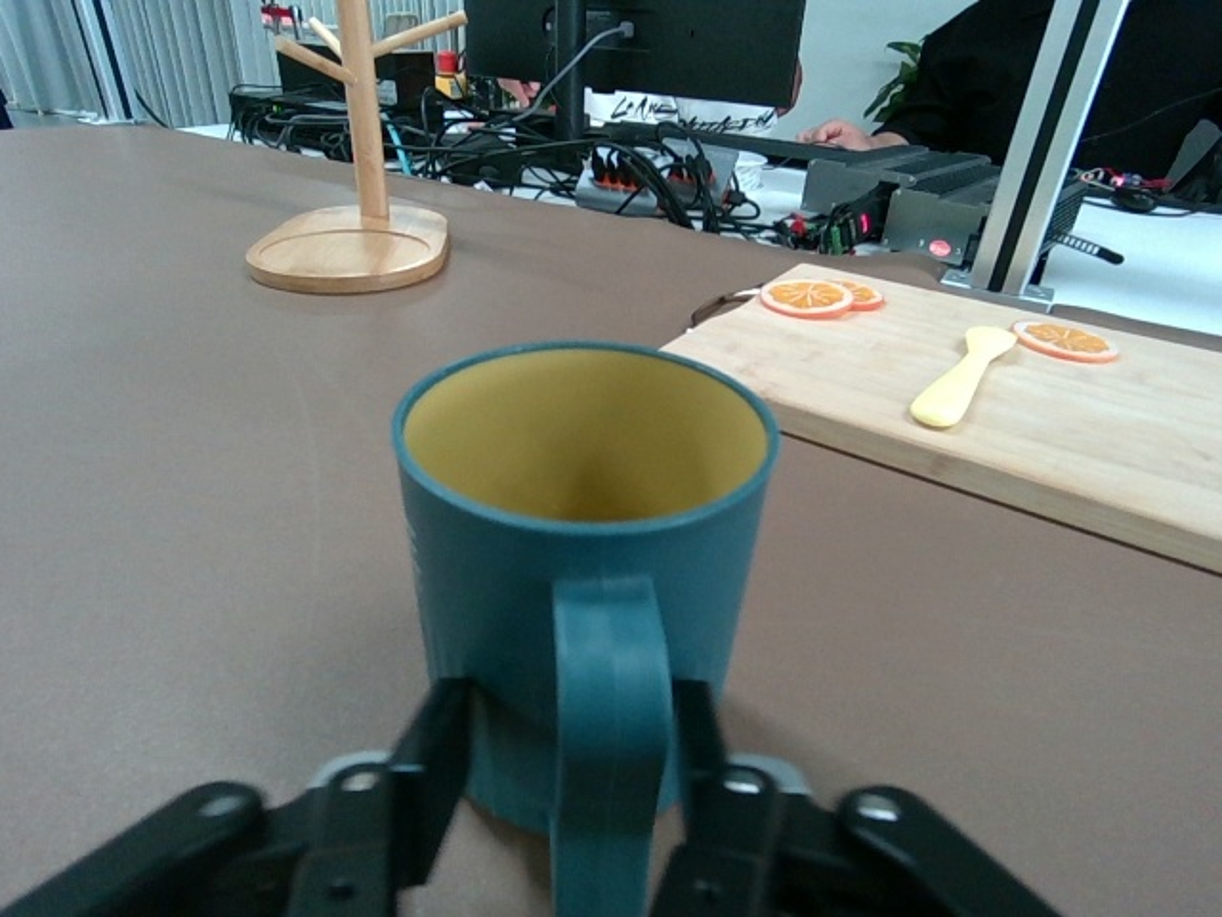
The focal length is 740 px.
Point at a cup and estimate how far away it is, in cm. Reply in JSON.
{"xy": [583, 478], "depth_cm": 20.3}
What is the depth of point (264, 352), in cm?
40.8
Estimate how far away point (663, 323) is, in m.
0.478
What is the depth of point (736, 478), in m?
0.170
